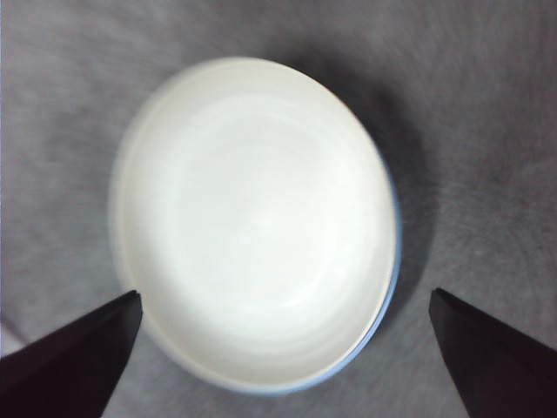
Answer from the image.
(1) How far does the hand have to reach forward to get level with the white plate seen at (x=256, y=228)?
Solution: approx. 5.4 inches
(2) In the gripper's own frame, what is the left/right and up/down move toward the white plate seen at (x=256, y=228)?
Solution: 0.8 inches left, 1.4 inches down
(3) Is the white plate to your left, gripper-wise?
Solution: yep
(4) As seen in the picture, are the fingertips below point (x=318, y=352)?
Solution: nope
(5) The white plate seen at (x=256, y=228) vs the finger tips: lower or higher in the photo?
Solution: higher
